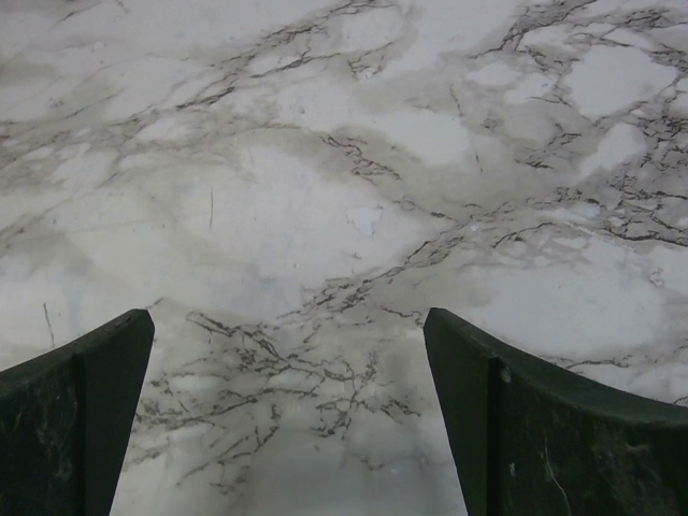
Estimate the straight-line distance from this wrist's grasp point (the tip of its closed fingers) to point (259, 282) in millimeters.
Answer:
51

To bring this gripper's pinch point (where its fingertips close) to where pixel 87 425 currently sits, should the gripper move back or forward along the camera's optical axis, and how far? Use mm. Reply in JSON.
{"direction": "back", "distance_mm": 48}

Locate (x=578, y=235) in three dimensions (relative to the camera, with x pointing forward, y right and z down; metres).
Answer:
(0.212, 0.102, -0.010)

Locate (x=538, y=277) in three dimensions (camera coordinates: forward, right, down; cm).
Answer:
(20.3, 8.1, 0.8)

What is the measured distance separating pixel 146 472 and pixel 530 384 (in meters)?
0.14

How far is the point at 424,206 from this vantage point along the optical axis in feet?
0.70

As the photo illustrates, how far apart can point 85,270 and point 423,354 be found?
0.481 feet

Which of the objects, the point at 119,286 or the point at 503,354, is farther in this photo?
the point at 119,286

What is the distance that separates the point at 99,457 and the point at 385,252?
13.3 centimetres

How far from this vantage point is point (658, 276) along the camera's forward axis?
8.15 inches

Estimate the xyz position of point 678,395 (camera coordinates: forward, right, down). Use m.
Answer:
(0.189, 0.129, 0.053)

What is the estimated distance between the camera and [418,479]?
17.1 cm

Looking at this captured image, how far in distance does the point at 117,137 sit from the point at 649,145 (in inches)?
10.05

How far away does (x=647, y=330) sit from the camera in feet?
0.65

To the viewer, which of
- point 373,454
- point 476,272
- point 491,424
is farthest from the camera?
point 476,272

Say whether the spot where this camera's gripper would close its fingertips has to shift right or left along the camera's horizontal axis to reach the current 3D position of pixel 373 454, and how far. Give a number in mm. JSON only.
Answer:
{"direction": "right", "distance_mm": 30}

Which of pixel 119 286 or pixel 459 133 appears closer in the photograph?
pixel 119 286

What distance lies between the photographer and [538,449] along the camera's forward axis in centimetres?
8.3

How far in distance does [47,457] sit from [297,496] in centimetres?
10.3

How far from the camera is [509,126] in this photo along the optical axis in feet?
0.76

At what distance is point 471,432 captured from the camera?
11.4cm

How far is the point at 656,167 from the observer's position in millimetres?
228

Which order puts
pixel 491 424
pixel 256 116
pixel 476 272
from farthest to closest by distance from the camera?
pixel 256 116
pixel 476 272
pixel 491 424

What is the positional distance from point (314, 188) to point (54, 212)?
0.391ft

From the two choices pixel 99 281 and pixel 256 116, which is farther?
pixel 256 116

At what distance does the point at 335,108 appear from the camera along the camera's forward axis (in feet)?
0.76

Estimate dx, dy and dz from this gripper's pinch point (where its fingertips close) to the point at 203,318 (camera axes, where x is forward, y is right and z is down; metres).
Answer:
(0.040, -0.039, 0.006)
